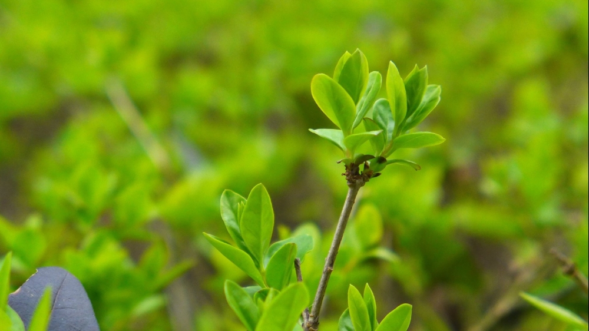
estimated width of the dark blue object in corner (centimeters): 2.3
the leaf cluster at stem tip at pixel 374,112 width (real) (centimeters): 3.8
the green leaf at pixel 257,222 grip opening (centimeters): 0.9
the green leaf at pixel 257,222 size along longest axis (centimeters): 2.3
